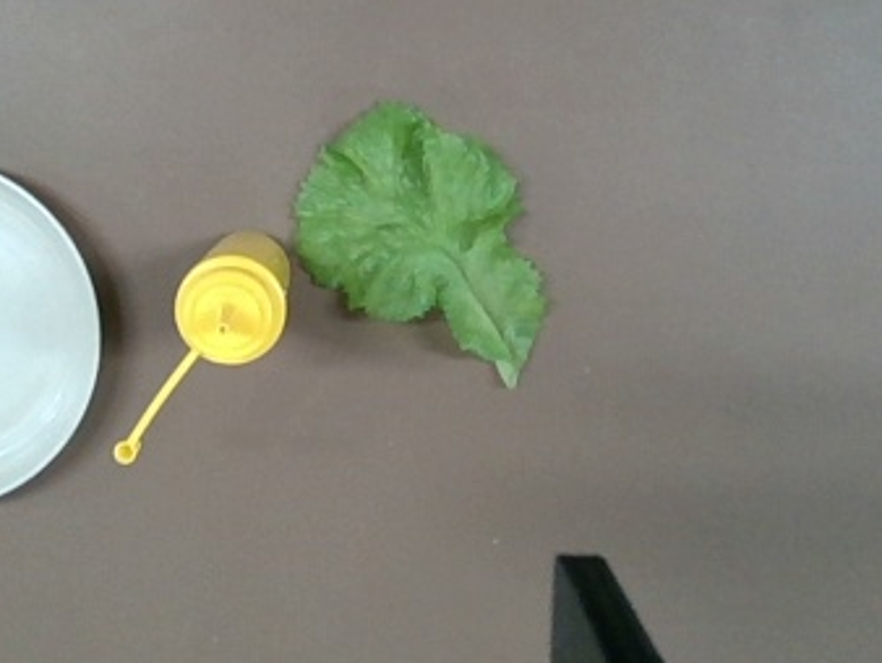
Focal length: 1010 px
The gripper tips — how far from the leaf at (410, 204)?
0.404 m
